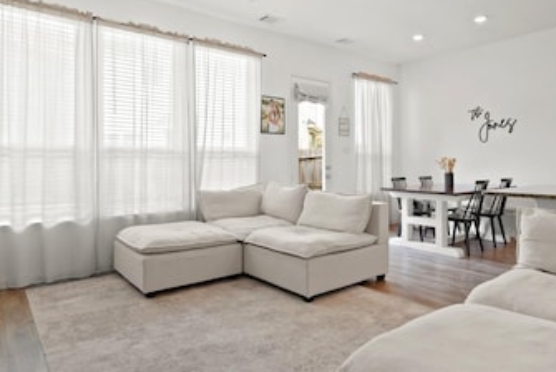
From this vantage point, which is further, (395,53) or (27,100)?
(395,53)

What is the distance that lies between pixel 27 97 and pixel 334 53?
4.43 meters

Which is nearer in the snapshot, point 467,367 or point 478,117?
point 467,367

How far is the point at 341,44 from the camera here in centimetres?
642

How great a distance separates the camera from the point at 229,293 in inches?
147

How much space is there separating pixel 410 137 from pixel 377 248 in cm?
420

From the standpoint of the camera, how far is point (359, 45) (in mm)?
6505

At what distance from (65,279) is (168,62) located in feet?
8.16

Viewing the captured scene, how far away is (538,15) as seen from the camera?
5.12 metres

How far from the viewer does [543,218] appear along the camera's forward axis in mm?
2420

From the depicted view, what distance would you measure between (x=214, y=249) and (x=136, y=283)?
72 centimetres

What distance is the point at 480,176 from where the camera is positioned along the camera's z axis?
21.9 ft

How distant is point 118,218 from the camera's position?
14.6 feet

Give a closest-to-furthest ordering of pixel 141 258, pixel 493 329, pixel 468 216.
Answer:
pixel 493 329
pixel 141 258
pixel 468 216

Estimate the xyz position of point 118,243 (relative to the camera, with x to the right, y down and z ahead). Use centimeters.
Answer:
(-154, 53, 416)

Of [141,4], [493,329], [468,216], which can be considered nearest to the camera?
[493,329]

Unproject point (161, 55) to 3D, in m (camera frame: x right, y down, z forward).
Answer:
(-1.30, -1.49, 4.62)

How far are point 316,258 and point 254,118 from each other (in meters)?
2.55

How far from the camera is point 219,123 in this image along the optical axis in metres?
5.14

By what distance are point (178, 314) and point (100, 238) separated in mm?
1568

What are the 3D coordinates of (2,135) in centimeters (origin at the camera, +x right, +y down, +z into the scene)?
(-245, -47, 377)

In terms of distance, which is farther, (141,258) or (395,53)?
(395,53)

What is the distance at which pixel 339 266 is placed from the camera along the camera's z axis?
3.70m
